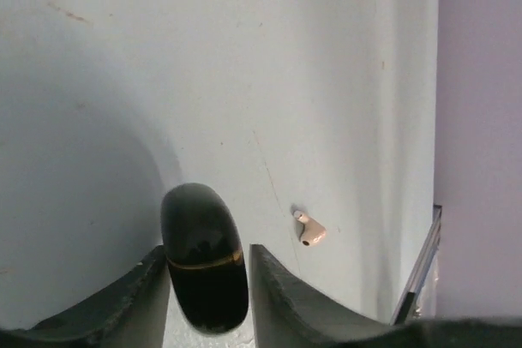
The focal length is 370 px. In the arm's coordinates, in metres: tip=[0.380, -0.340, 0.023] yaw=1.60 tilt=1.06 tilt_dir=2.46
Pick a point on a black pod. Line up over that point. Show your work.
Black pod: at (204, 253)
Spot straight below the gripper: (178, 246)
Offset right in the picture ≈ -0.027 m, ignoring height (the point only appears right of the landing spot because of the viewpoint)
Offset up in the picture ≈ 0.010 m
Picture right, in the arm's axes = (cos(yaw), sin(yaw)) = (cos(1.60), sin(1.60)) = (-0.029, 1.000)
Picture up, in the arm's axes = (-sin(yaw), cos(yaw)) = (-1.000, -0.029)
Move = offset right * picture right + offset up * picture up = -0.027 * (-0.029, 1.000) + 0.010 * (-1.000, -0.029) = (-0.009, -0.027) m
Target = tip + move = (0.380, -0.340) + (-0.009, -0.027) = (0.371, -0.367) m
Distance to move = sqrt((-0.009)^2 + (-0.027)^2) = 0.028 m
Lined up before moving (within 0.02 m)? 0.028 >= 0.02, so no
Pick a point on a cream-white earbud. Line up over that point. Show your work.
Cream-white earbud: at (315, 231)
Spot straight below the gripper: (178, 246)
Offset right in the picture ≈ 0.119 m
Offset up in the picture ≈ -0.012 m, ignoring height (the point only appears above the landing spot because of the viewpoint)
Picture right, in the arm's axes = (cos(yaw), sin(yaw)) = (cos(1.60), sin(1.60)) = (-0.029, 1.000)
Picture up, in the arm's axes = (-sin(yaw), cos(yaw)) = (-1.000, -0.029)
Move = offset right * picture right + offset up * picture up = 0.119 * (-0.029, 1.000) + (-0.012) * (-1.000, -0.029) = (0.009, 0.119) m
Target = tip + move = (0.380, -0.340) + (0.009, 0.119) = (0.389, -0.221) m
Distance to move = sqrt(0.009^2 + 0.119^2) = 0.119 m
Lined up before moving (within 0.02 m)? 0.119 >= 0.02, so no
